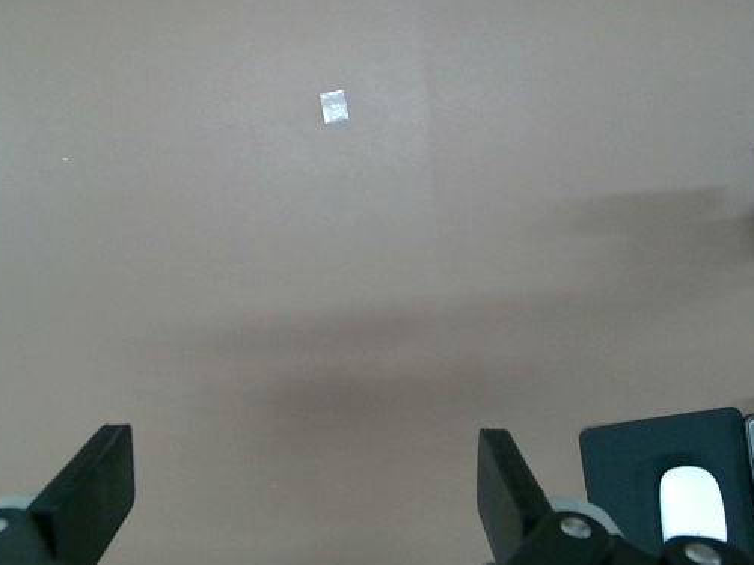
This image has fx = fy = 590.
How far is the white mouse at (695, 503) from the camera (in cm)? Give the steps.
Actual size ~ 5.9 cm
Edges: (661, 503), (723, 503)
Size in pixels = 723 - 661 = 62 px
Distance = focal length * actual size / size in pixels = 590 * 5.9 / 62 = 56.1 cm
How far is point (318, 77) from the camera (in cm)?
57.7
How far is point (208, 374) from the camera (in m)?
0.600
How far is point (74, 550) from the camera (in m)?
0.119
